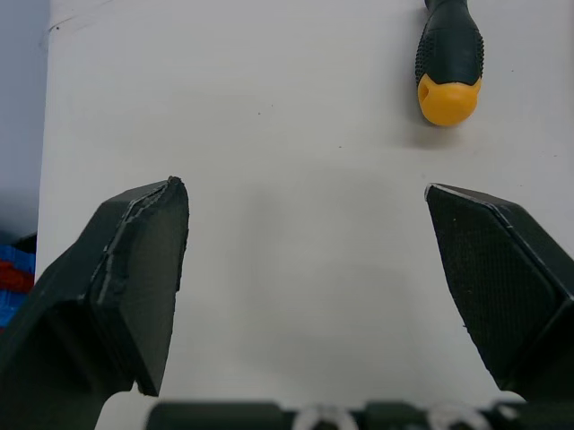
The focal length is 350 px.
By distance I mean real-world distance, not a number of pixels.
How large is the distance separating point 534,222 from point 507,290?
15 millimetres

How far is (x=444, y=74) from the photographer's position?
0.479 ft

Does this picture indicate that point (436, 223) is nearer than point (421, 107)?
Yes

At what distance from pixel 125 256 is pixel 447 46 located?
0.156 m

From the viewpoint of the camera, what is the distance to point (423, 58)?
0.158 metres

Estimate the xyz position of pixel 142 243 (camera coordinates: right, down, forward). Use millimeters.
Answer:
(-27, 5, 65)

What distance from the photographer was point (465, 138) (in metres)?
0.143

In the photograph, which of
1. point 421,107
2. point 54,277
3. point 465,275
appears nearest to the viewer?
point 54,277

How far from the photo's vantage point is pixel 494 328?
0.231 ft

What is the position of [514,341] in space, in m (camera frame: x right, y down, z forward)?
(0.042, 0.024, 0.065)

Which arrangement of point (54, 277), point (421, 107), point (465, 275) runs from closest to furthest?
point (54, 277) < point (465, 275) < point (421, 107)

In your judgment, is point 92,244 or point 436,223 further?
point 436,223

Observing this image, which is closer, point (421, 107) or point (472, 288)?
point (472, 288)

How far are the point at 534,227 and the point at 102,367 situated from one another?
0.276ft

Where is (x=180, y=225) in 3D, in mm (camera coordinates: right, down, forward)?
(-27, 3, 90)

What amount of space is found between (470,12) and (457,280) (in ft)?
0.512

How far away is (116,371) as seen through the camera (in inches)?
2.46

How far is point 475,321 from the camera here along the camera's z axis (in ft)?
0.252

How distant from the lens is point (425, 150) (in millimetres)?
145

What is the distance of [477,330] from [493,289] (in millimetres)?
12

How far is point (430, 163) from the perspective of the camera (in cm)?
14.1

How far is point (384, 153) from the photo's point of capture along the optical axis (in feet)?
0.490

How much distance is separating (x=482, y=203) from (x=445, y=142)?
0.259ft
